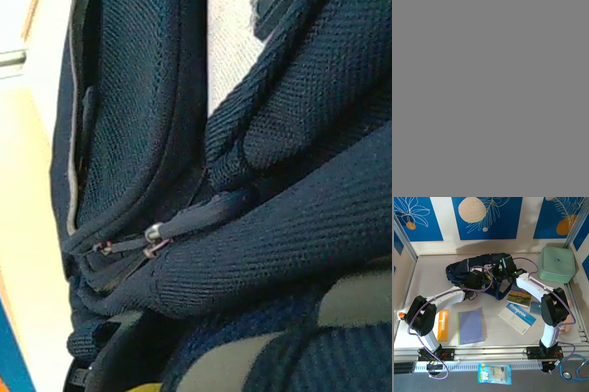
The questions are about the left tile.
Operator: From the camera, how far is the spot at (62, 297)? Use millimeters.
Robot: Depth: 654 mm.
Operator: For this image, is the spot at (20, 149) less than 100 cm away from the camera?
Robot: yes
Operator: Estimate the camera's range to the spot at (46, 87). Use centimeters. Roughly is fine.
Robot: About 63 cm.
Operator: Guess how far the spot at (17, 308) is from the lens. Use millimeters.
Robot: 624 mm, roughly.
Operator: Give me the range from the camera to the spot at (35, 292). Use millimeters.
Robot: Looks like 641 mm.
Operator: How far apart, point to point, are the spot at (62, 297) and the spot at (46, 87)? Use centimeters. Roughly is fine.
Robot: Best guess: 28 cm.
